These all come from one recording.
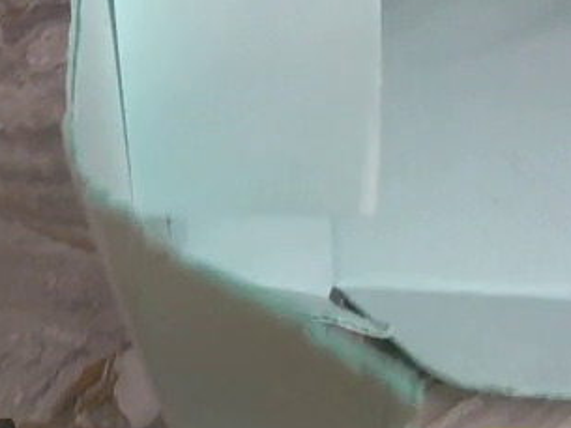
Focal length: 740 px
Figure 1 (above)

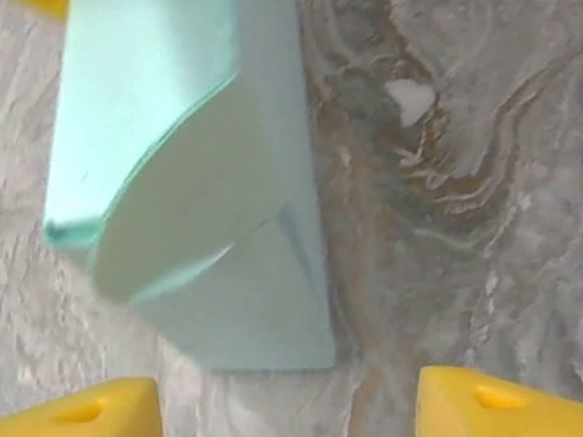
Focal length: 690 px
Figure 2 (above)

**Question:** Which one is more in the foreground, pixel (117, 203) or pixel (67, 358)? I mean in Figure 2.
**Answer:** Pixel (117, 203).

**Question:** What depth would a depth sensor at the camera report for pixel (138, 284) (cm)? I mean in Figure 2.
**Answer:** 13.3 cm.

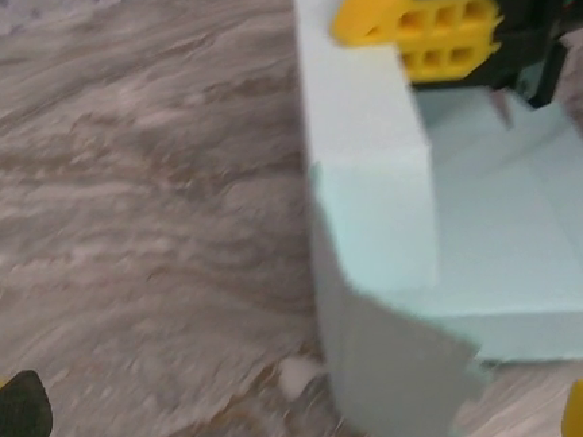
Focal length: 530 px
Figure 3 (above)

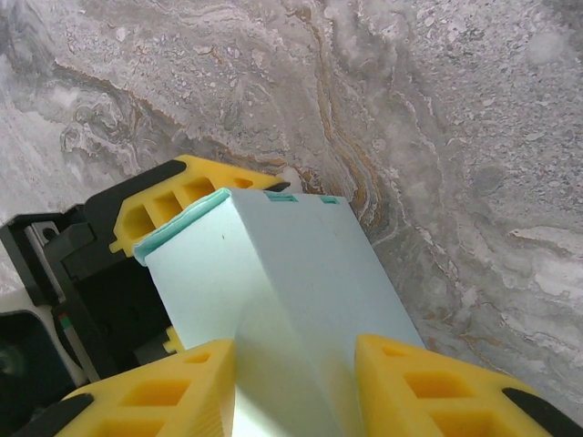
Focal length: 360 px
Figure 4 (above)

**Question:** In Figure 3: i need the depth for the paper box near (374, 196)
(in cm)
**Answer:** 17.3 cm.

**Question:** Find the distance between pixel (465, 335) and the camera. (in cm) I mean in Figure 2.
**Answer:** 22.0 cm.

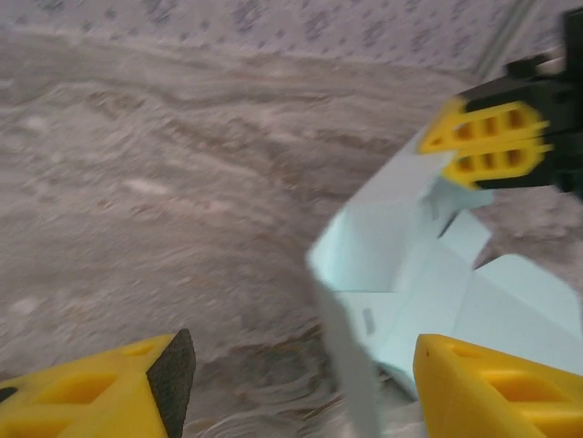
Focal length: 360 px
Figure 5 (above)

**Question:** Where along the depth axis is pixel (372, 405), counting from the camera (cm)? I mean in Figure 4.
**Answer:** 7.8 cm.

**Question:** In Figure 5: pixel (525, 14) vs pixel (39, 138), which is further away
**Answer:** Pixel (525, 14).

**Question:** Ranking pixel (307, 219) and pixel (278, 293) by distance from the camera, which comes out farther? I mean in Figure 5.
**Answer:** Pixel (307, 219).

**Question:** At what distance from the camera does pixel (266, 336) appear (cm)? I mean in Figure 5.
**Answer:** 21.8 cm.

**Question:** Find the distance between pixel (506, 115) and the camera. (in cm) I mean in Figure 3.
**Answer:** 37.5 cm.

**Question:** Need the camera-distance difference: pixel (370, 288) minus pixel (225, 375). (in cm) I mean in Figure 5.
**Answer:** -4.4 cm.

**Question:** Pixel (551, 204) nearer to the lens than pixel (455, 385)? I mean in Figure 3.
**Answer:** No.

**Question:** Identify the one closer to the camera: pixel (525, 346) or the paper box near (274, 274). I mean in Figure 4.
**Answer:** The paper box near (274, 274).

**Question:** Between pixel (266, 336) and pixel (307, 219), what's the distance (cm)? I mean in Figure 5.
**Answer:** 11.2 cm.

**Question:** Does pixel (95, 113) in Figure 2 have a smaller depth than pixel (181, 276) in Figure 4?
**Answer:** No.

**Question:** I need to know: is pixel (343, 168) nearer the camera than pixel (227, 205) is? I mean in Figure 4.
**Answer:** No.

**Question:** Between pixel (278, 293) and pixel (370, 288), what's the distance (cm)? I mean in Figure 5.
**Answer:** 10.2 cm.

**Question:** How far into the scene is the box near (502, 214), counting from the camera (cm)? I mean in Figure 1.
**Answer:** 20.8 cm.

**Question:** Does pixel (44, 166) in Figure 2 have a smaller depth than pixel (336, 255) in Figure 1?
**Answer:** No.

